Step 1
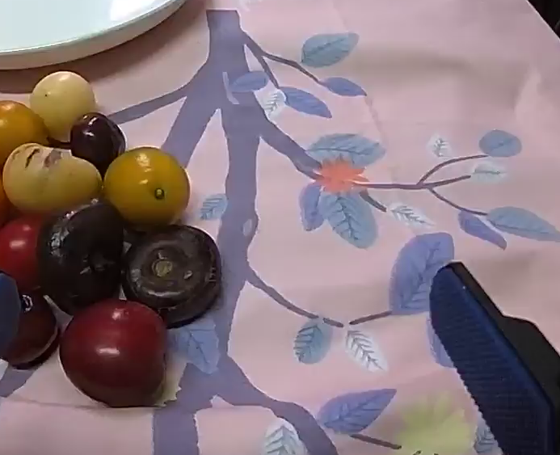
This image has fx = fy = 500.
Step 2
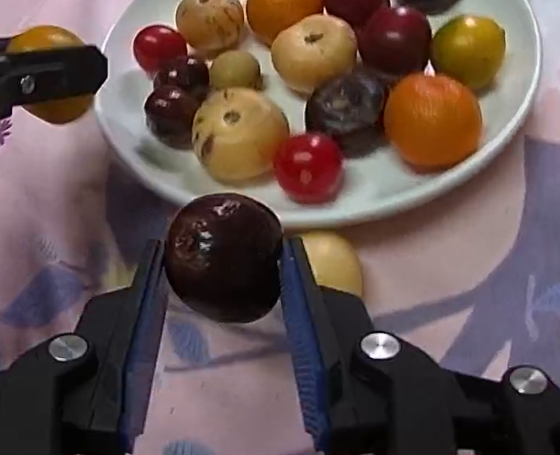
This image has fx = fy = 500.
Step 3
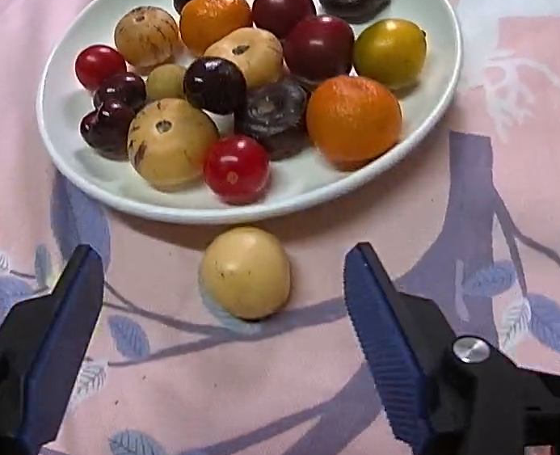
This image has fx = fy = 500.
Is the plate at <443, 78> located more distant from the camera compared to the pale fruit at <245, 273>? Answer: Yes.
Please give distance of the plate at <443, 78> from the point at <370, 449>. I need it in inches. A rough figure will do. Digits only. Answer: 7
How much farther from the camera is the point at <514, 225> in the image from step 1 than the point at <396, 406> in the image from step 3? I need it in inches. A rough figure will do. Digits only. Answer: 6
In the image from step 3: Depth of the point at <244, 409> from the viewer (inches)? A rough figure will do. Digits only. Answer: 8
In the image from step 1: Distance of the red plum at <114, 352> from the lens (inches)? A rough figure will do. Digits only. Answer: 6
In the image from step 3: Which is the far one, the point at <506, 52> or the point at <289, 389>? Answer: point at <506, 52>
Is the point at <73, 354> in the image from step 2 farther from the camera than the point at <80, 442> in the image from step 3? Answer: No.
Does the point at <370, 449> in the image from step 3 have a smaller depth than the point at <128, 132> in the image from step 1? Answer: Yes.
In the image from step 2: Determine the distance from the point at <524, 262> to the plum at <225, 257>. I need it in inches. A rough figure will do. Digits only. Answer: 6
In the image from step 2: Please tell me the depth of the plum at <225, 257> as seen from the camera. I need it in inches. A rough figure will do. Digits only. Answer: 5
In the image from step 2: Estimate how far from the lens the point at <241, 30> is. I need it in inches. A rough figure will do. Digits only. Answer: 12
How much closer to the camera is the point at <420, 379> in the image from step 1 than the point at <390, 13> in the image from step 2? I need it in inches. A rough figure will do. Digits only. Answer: 2
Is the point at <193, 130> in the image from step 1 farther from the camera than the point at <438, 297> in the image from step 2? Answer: Yes.
